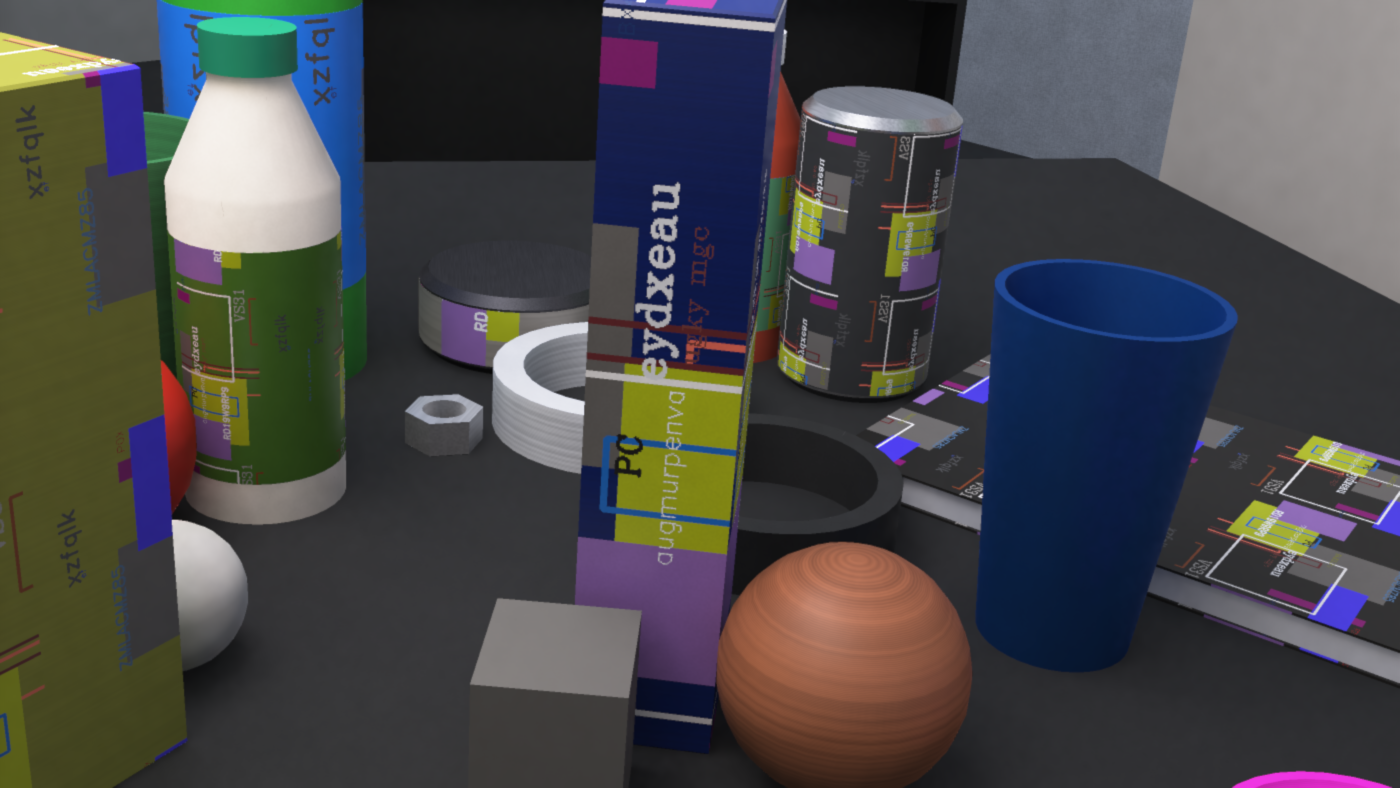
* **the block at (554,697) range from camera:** 14 inches
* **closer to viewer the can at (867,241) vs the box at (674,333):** the box
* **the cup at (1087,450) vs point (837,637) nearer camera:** point (837,637)
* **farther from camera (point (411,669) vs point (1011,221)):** point (1011,221)
